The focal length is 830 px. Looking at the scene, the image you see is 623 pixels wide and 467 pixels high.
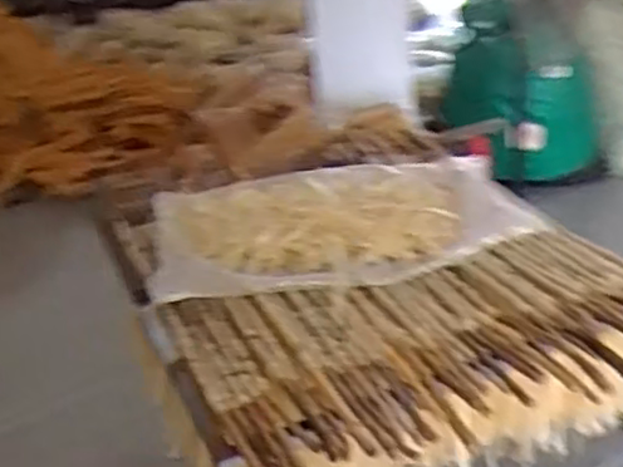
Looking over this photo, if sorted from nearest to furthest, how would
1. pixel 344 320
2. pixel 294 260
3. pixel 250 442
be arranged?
pixel 250 442, pixel 344 320, pixel 294 260

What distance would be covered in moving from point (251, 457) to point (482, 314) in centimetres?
53.7

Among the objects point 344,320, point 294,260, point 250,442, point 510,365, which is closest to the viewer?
point 250,442

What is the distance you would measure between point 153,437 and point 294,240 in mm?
773

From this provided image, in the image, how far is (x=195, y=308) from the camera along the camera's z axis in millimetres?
1601

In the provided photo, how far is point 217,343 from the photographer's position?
4.941 feet

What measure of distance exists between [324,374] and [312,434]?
17.4 cm

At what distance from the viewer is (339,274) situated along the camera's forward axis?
1608mm

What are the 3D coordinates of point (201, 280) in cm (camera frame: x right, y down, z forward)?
(-21.8, 9.3, 164.8)

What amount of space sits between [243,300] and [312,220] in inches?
9.99

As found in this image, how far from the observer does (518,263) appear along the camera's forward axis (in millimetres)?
1586

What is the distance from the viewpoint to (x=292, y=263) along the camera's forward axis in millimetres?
1672

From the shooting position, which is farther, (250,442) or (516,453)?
(516,453)

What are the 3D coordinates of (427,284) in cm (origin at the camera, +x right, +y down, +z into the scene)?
(22.2, 9.7, 157.8)

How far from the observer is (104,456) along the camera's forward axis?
2173 mm

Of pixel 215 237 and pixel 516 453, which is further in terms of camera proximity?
pixel 215 237

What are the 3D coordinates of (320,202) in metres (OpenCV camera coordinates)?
(0.020, -0.066, 1.784)

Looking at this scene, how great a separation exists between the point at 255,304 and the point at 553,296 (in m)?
0.556

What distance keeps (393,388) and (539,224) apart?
0.534 m

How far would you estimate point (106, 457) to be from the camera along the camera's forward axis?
7.124 ft

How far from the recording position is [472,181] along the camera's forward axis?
183.1 centimetres

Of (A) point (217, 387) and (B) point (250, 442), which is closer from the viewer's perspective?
(B) point (250, 442)

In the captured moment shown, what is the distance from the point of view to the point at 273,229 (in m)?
1.729
